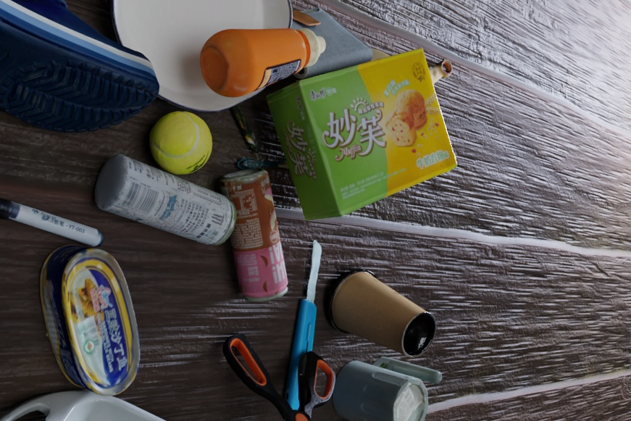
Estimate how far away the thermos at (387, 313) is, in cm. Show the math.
Edges: (332, 284), (425, 348)
True size across the view ≈ 14.9 cm
Size in the image = √((425 - 332)² + (348 - 284)²) = 113 px
Focal length ≈ 660 px
Depth = focal length × true size / size in the image = 660 × 14.9 / 113 = 87.0 cm
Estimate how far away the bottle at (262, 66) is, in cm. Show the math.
Edges: (200, 52), (325, 49)
True size across the view ≈ 12.9 cm
Size in the image = √((325 - 200)² + (52 - 49)²) = 125 px
Depth = focal length × true size / size in the image = 660 × 12.9 / 125 = 68.1 cm
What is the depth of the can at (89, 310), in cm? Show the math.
Edges: (73, 244), (107, 395)
True size across the view ≈ 15.0 cm
Size in the image = √((107 - 73)² + (395 - 244)²) = 155 px
Depth = focal length × true size / size in the image = 660 × 15.0 / 155 = 63.9 cm
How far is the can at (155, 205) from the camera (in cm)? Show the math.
Edges: (96, 178), (235, 224)
True size across the view ≈ 15.1 cm
Size in the image = √((235 - 96)² + (224 - 178)²) = 146 px
Depth = focal length × true size / size in the image = 660 × 15.1 / 146 = 68.3 cm
